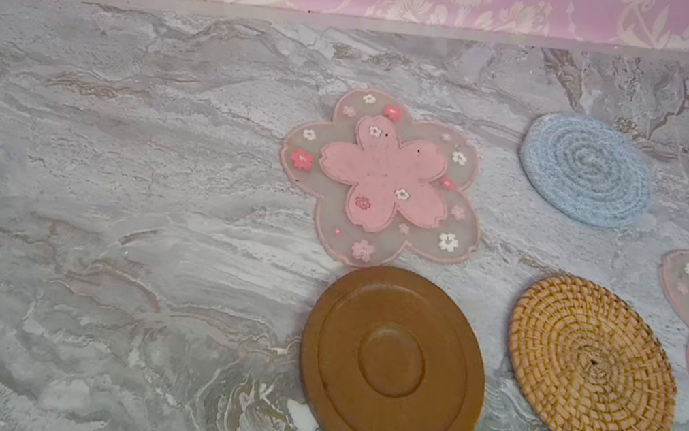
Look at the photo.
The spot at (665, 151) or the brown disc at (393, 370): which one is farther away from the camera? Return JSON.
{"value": "spot at (665, 151)"}
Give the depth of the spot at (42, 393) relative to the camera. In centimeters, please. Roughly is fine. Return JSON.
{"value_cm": 23}
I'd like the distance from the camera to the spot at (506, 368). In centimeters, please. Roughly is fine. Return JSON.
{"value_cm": 30}
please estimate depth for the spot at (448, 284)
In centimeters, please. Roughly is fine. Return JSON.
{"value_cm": 32}
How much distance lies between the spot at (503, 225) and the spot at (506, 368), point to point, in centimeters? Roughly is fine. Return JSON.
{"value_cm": 10}
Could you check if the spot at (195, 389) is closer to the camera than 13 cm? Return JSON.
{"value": false}
